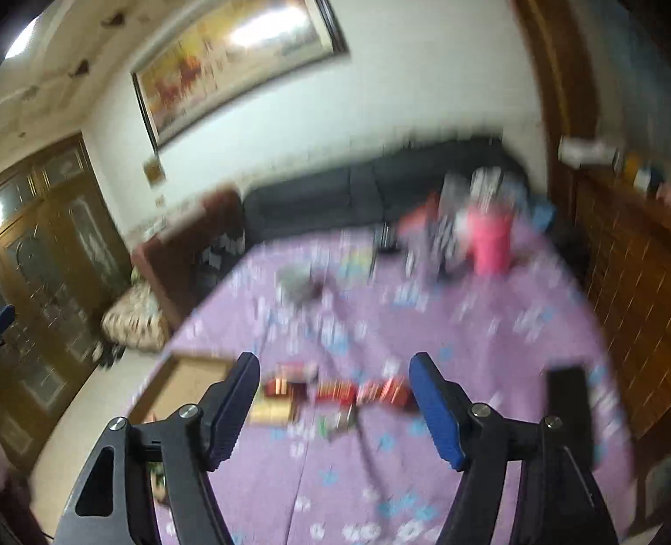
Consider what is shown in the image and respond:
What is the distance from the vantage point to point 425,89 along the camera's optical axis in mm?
1289

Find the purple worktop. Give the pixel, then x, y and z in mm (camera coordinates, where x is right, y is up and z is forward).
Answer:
(489,341), at (233, -102, 348)

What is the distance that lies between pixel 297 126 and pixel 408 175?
83.5 cm

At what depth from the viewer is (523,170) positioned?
1.165 meters

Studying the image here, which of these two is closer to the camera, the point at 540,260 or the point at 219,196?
the point at 540,260

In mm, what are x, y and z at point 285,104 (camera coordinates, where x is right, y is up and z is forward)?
(-340, 1151, 1551)

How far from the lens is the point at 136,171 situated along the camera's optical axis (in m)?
2.135

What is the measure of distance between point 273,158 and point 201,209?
632 millimetres

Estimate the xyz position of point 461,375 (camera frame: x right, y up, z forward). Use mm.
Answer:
(175, -140, 322)

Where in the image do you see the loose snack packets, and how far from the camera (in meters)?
(336, 391), 0.349 meters

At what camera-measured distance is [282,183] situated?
1716 mm

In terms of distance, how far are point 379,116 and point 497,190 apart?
1.374m

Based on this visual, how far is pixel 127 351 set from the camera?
208.7 centimetres

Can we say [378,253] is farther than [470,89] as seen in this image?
No

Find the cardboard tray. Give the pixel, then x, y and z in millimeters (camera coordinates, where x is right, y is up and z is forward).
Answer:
(184, 384), at (-310, -226, 449)

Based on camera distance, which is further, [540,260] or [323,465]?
[540,260]

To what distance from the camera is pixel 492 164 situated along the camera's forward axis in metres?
1.225

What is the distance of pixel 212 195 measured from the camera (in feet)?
5.808

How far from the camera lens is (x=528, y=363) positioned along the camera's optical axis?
11.34 inches

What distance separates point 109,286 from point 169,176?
165.3 centimetres
